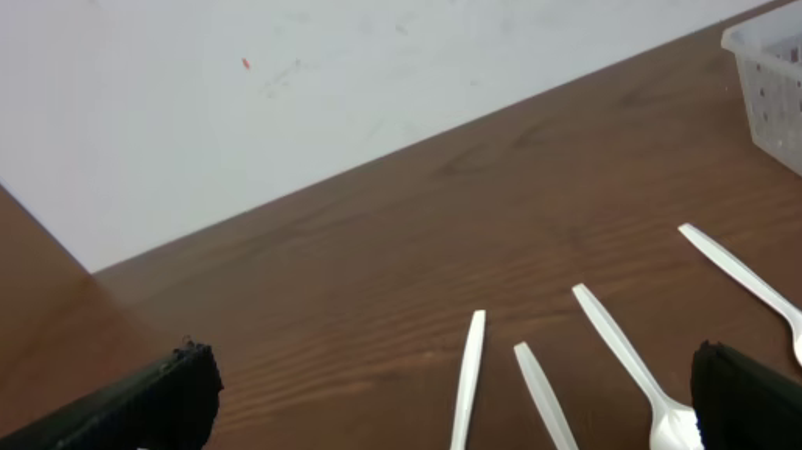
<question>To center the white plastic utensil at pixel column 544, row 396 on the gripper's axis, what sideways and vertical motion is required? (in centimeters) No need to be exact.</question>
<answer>5 cm right; 15 cm down.</answer>
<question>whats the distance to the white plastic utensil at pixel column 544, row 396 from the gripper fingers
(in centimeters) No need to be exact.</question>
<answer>20 cm.</answer>
